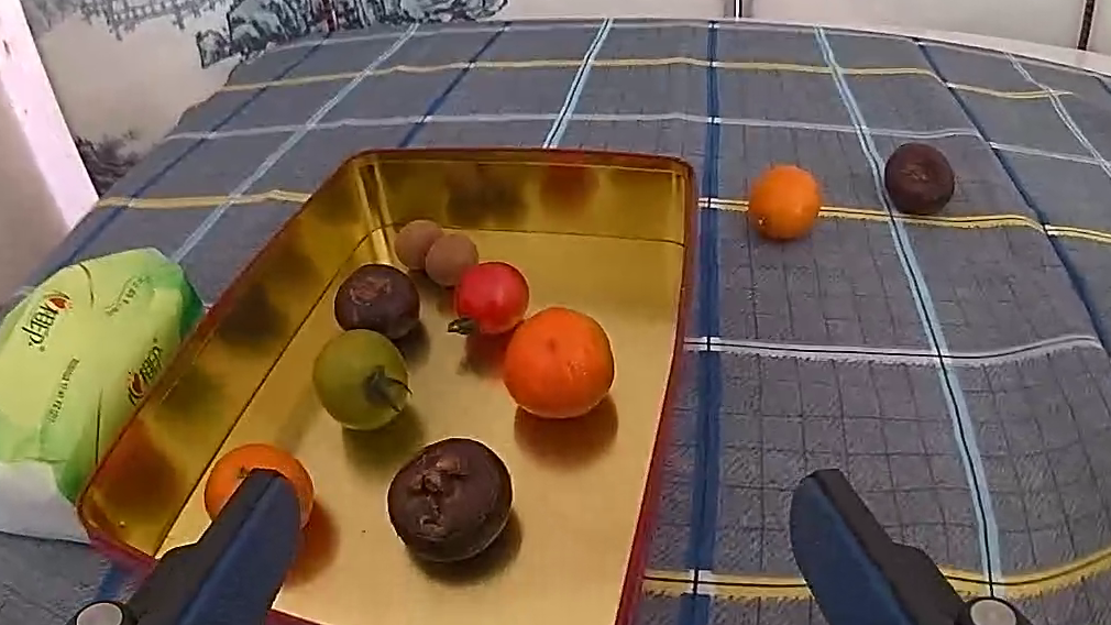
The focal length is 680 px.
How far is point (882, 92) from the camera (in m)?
0.46
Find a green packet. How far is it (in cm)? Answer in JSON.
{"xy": [68, 365], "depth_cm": 21.6}
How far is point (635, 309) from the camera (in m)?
0.29
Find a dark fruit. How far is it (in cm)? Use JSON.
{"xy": [453, 489], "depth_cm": 20.1}
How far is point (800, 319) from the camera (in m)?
0.28
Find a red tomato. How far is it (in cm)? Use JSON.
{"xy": [491, 300], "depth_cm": 27.4}
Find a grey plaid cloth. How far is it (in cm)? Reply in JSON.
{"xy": [1003, 370], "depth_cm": 24.0}
